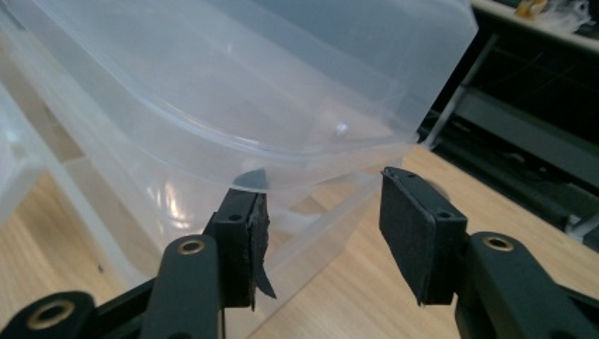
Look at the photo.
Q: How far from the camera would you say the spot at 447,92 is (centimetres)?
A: 188.7 centimetres
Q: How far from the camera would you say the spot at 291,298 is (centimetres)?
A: 22.3 centimetres
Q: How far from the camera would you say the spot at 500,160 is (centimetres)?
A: 176.7 centimetres
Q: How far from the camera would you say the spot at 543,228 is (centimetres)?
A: 35.4 centimetres
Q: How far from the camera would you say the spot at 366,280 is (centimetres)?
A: 24.9 centimetres
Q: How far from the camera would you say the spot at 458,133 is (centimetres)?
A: 190.2 centimetres
